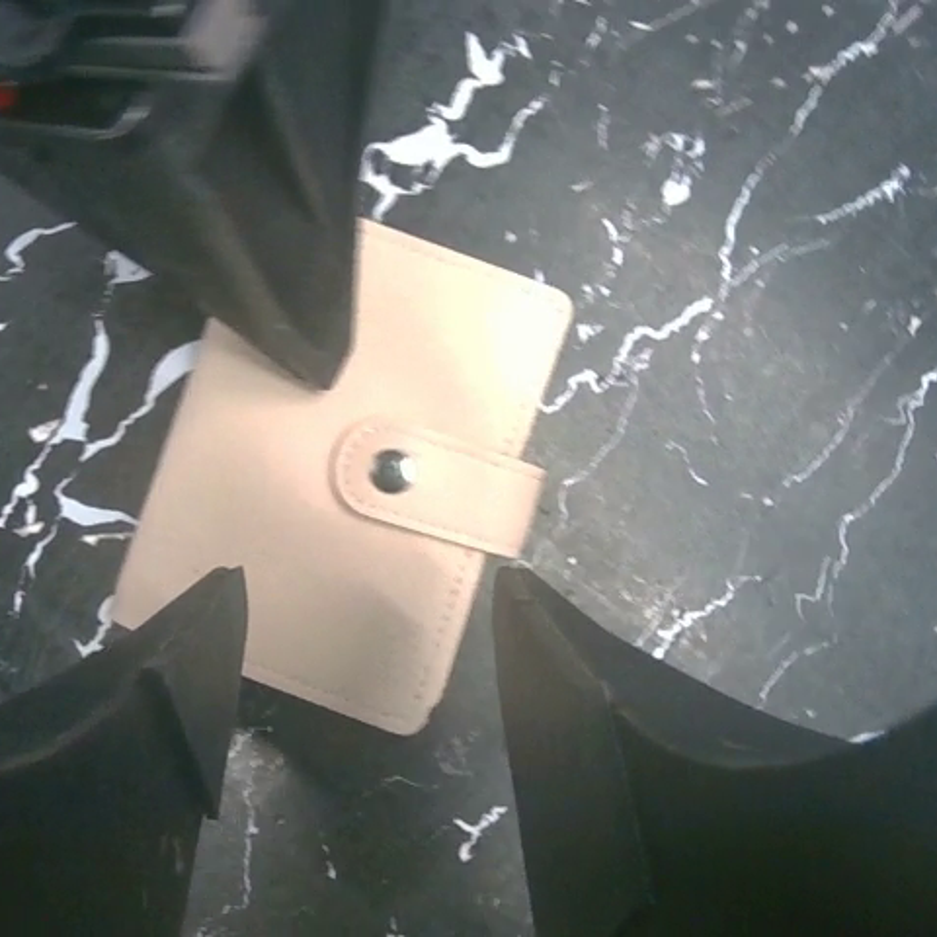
**How far is the card holder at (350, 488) from the end effector fingertips? (in inches) Digits only.**
2.0

